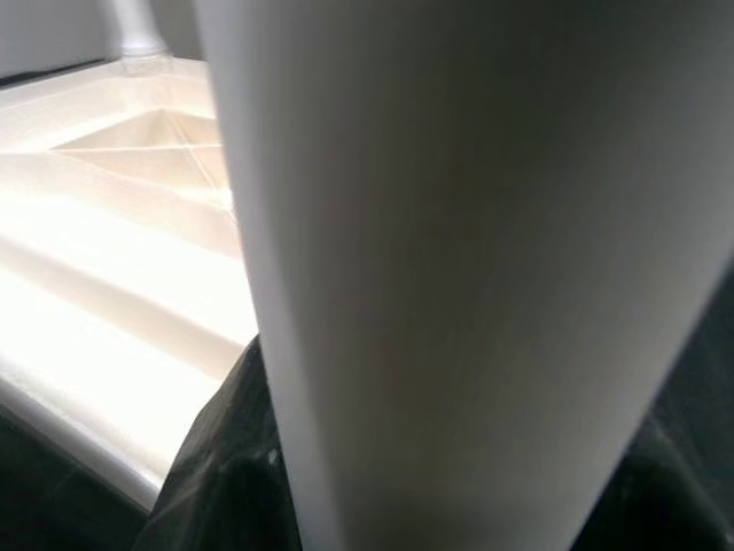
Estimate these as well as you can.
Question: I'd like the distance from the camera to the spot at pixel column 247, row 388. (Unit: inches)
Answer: 2.6 inches

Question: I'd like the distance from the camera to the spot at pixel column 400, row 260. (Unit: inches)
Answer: 2.2 inches

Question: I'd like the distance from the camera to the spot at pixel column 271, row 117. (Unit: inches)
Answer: 2.1 inches

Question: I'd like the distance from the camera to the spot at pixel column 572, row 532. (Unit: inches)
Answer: 2.4 inches

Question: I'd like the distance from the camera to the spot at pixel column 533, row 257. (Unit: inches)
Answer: 2.1 inches

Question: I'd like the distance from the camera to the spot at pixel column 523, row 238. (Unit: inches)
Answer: 2.0 inches

